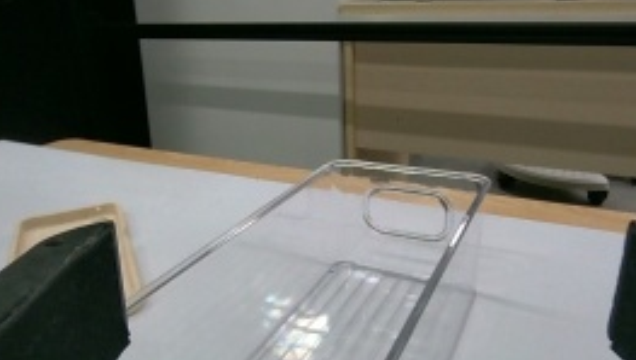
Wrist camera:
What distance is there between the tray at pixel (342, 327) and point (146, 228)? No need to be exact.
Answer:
approximately 21 cm
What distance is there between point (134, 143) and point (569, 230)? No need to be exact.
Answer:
approximately 149 cm
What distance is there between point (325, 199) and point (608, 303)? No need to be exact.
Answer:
approximately 17 cm
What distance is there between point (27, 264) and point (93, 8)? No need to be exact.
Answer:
approximately 165 cm
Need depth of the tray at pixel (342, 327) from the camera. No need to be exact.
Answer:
approximately 28 cm
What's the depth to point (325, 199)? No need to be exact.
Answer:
approximately 32 cm
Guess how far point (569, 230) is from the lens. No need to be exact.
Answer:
approximately 39 cm
